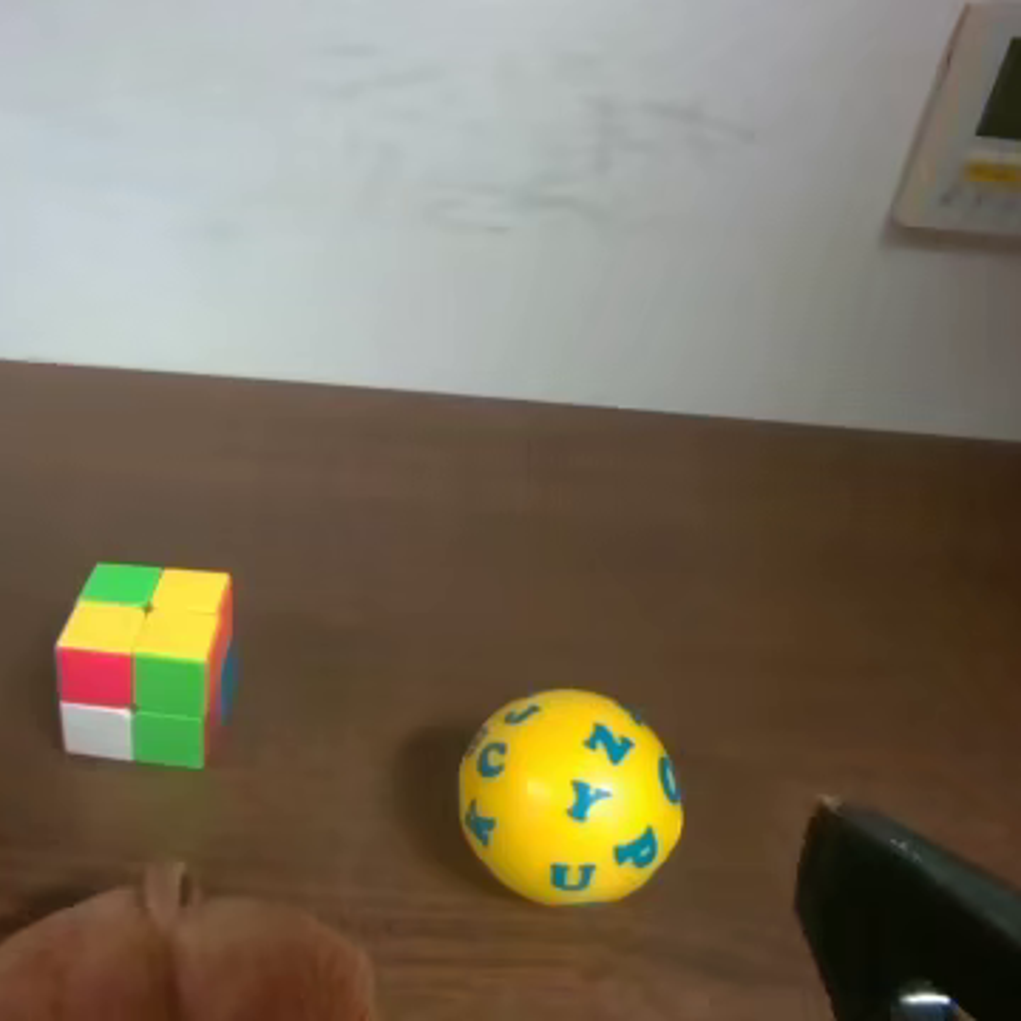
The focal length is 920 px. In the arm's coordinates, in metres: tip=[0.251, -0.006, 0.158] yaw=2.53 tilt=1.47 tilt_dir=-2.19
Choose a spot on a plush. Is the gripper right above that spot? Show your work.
Plush: pixel (180, 960)
Spot straight below the gripper: below the image
Error right in the image ≈ -0.034 m
Error up in the image ≈ 0.054 m
Image right, in the arm's axes = (cos(yaw), sin(yaw)) = (cos(2.53), sin(2.53)) = (-0.819, 0.574)
Image up, in the arm's axes = (-sin(yaw), cos(yaw)) = (-0.574, -0.819)
Move = error right * image right + error up * image up = -0.034 * (-0.819, 0.574) + 0.054 * (-0.574, -0.819) = (-0.003, -0.064) m
Goal = tip + move = (0.251, -0.006) + (-0.003, -0.064) = (0.248, -0.070) m
Distance to move = sqrt((-0.003)^2 + (-0.064)^2) = 0.064 m
Lined up (within 0.02 m)? 0.064 >= 0.02, so no
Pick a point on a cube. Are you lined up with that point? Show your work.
Cube: pixel (148, 662)
Spot straight below the gripper: below the image
Error right in the image ≈ -0.066 m
Error up in the image ≈ 0.166 m
Image right, in the arm's axes = (cos(yaw), sin(yaw)) = (cos(2.53), sin(2.53)) = (-0.819, 0.574)
Image up, in the arm's axes = (-sin(yaw), cos(yaw)) = (-0.574, -0.819)
Move = error right * image right + error up * image up = -0.066 * (-0.819, 0.574) + 0.166 * (-0.574, -0.819) = (-0.041, -0.174) m
Goal = tip + move = (0.251, -0.006) + (-0.041, -0.174) = (0.210, -0.180) m
Distance to move = sqrt((-0.041)^2 + (-0.174)^2) = 0.179 m
Lined up (within 0.02 m)? 0.179 >= 0.02, so no
